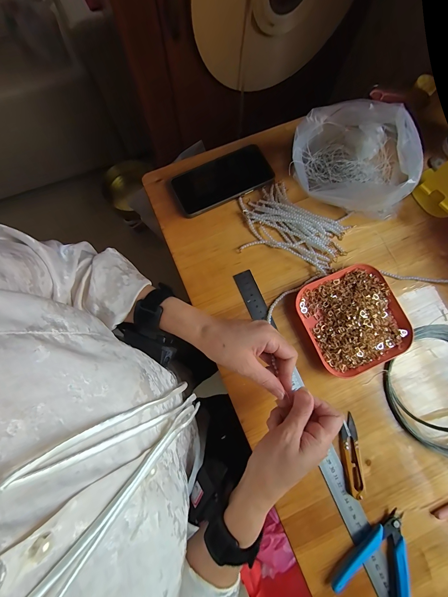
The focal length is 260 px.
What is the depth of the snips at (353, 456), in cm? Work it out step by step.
Edge pixels: (347, 413), (360, 500)
Actual size ≈ 11.9 cm
Size in pixels = √((360 - 347)² + (500 - 413)²) = 88 px
Distance from the camera = focal length × actual size / size in pixels = 260 × 11.9 / 88 = 35.2 cm
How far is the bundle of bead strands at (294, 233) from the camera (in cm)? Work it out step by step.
Edge pixels: (238, 199), (348, 230)
Actual size ≈ 18.2 cm
Size in pixels = √((348 - 238)² + (230 - 199)²) = 114 px
Distance from the camera = focal length × actual size / size in pixels = 260 × 18.2 / 114 = 41.5 cm
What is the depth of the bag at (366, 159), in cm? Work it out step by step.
Edge pixels: (292, 159), (423, 159)
Actual size ≈ 19.3 cm
Size in pixels = 423 - 292 = 131 px
Distance from the camera = focal length × actual size / size in pixels = 260 × 19.3 / 131 = 38.3 cm
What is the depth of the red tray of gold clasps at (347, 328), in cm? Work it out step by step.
Edge pixels: (331, 273), (378, 365)
Actual size ≈ 15.2 cm
Size in pixels = √((378 - 331)² + (365 - 273)²) = 103 px
Distance from the camera = focal length × actual size / size in pixels = 260 × 15.2 / 103 = 38.4 cm
